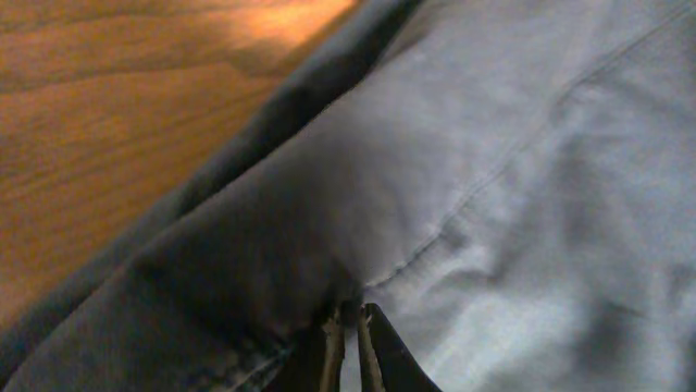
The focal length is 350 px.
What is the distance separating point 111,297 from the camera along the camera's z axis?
9.2cm

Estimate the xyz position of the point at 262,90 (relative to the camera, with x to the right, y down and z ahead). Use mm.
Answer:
(-27, -32, 108)

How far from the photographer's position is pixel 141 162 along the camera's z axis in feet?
0.325

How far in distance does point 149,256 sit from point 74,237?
0.069ft

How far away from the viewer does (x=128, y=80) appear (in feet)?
0.319

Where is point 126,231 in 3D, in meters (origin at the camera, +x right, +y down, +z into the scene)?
(-0.063, 0.010, 0.098)

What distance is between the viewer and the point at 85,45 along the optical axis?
94mm

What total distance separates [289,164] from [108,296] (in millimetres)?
60

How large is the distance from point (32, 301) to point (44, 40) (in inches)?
2.70

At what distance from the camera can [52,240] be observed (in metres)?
0.094

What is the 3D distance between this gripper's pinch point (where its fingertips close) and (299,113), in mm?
64

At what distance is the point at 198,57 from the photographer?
0.102 m

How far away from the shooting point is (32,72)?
3.57 inches

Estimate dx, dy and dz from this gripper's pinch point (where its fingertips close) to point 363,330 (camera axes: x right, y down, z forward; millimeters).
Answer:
(4, -4, -18)

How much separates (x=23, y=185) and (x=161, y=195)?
33 millimetres

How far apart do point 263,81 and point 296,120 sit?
1.5cm

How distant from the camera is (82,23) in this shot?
3.68 inches

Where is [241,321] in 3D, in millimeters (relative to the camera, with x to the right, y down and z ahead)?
(-31, 35, 99)

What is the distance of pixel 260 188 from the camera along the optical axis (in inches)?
4.10
